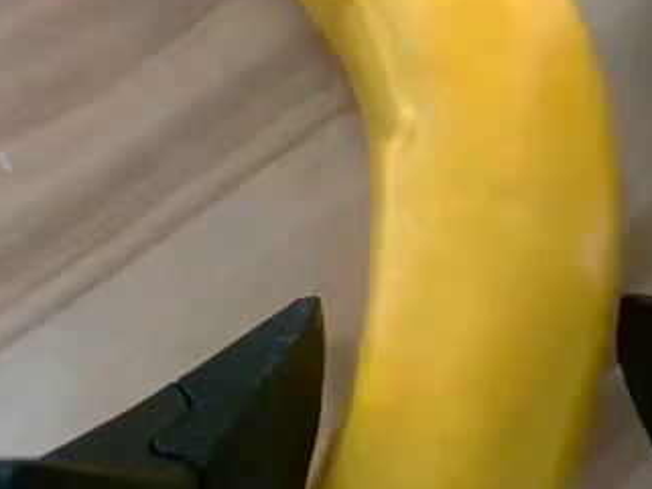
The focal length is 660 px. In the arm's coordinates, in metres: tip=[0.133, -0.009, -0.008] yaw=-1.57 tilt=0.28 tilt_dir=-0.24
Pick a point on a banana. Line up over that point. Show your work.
Banana: at (474, 210)
Where the gripper would land: (478, 322)
Error right in the picture ≈ -0.004 m
Error up in the picture ≈ 0.021 m
Picture right, in the arm's axes = (cos(yaw), sin(yaw)) = (cos(-1.57), sin(-1.57)) = (0.001, -1.000)
Picture up, in the arm's axes = (-sin(yaw), cos(yaw)) = (1.000, 0.001)
Move = error right × picture right + error up × picture up = -0.004 × (0.001, -1.000) + 0.021 × (1.000, 0.001) = (0.021, 0.004) m
Target = tip + move = (0.133, -0.009) + (0.021, 0.004) = (0.154, -0.005) m
Distance to move = √(0.021² + 0.004²) = 0.021 m
Lined up before moving (within 0.02 m)? 0.021 ≥ 0.02, so no
